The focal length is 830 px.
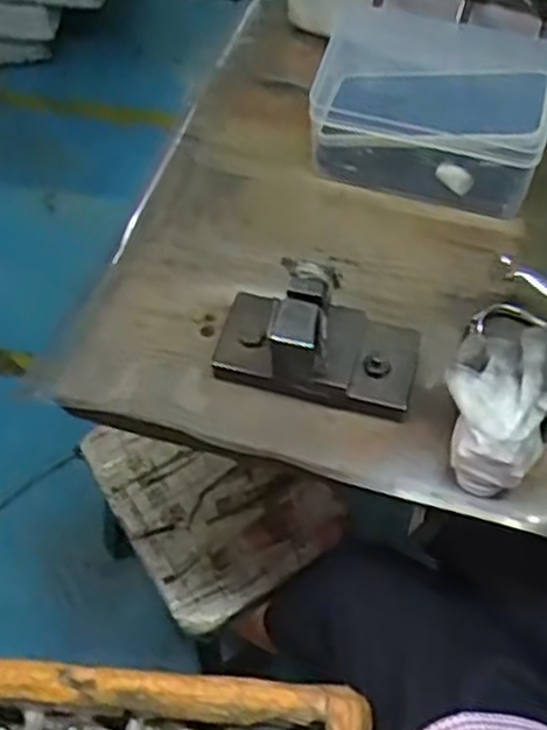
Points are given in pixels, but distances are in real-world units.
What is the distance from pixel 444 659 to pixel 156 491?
1.501ft

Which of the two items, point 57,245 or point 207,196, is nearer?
point 207,196

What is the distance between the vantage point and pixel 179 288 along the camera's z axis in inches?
23.83

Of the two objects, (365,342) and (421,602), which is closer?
(365,342)

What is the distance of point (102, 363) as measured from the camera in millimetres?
565

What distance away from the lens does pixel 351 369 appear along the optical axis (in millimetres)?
535

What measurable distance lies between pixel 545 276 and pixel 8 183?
146.3 centimetres

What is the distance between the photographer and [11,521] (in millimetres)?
1337

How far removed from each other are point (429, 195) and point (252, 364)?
0.743 ft

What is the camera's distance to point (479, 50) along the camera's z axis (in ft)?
2.112

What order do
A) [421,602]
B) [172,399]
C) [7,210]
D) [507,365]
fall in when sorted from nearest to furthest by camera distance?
1. [507,365]
2. [172,399]
3. [421,602]
4. [7,210]

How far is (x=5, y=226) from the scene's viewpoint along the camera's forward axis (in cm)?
176.4

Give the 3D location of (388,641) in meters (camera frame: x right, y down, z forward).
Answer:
(0.082, 0.196, 0.592)

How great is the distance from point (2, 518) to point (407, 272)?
94.8cm

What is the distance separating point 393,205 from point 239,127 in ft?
0.490

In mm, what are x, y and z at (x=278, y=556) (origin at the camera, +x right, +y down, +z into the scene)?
(6, 210, 921)

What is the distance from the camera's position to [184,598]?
0.892 metres

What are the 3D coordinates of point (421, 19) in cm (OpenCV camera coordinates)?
(11.7, -27.4, 64.4)

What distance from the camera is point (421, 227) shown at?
645 millimetres

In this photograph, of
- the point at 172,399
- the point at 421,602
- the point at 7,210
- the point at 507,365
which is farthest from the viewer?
the point at 7,210

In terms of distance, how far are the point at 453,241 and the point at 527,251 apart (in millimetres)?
57

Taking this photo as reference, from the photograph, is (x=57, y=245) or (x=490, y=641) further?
(x=57, y=245)

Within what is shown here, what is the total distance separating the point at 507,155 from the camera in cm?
59.1
